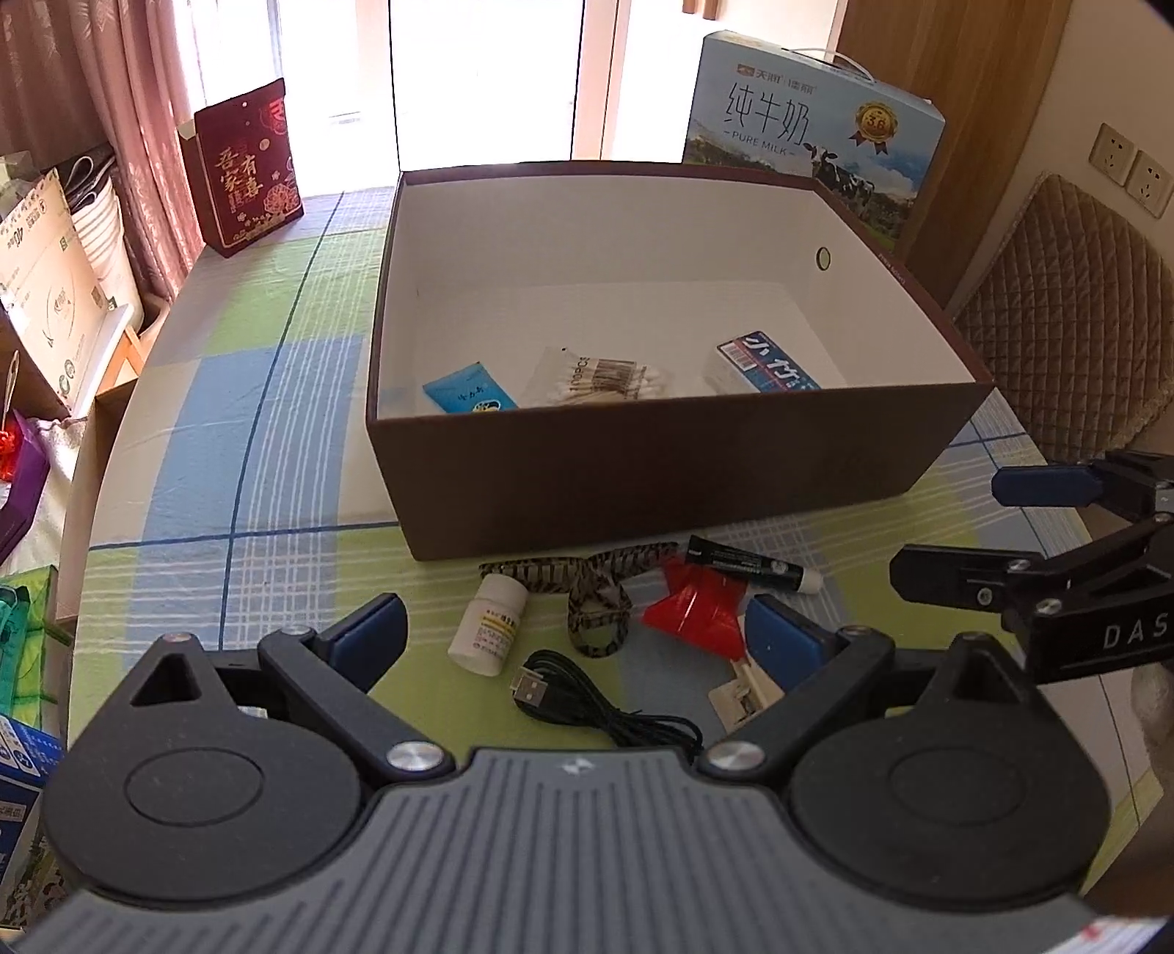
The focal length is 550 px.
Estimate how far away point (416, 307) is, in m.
0.411
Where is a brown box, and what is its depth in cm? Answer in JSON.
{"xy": [661, 470], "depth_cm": 25.2}
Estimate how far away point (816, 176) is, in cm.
49.9
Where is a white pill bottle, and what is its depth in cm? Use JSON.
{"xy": [489, 624], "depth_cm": 24.7}
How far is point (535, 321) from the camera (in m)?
0.411
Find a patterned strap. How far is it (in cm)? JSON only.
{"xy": [588, 588], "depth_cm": 28.6}
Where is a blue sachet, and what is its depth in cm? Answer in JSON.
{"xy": [470, 390], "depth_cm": 35.6}
